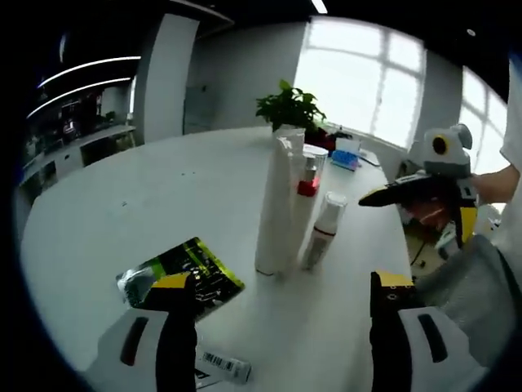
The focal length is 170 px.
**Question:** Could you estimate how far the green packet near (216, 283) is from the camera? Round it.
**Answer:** 8in

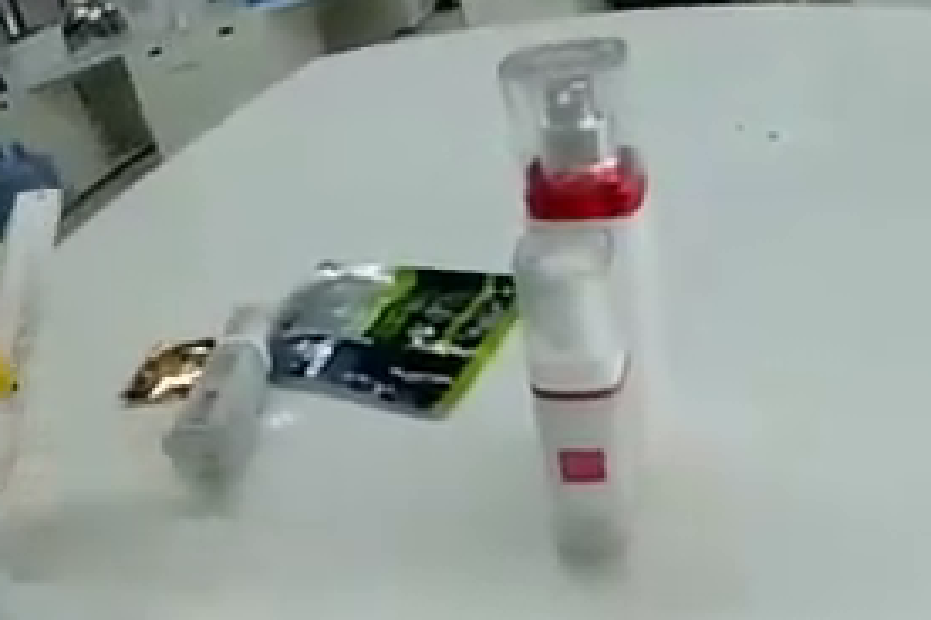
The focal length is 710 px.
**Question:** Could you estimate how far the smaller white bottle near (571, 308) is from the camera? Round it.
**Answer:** 8in

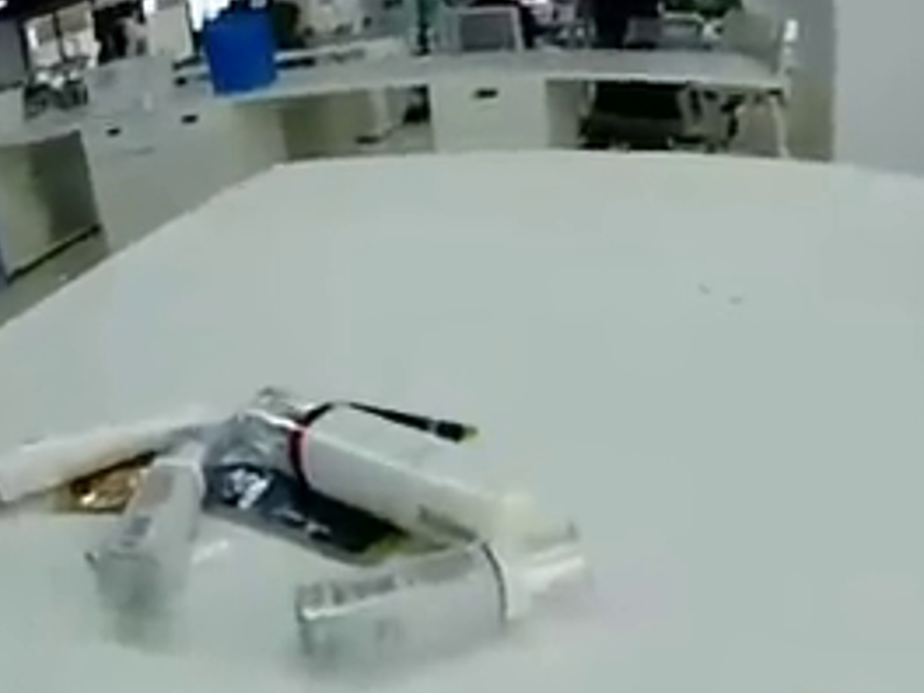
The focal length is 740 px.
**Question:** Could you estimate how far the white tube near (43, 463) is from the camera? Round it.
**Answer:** 16in

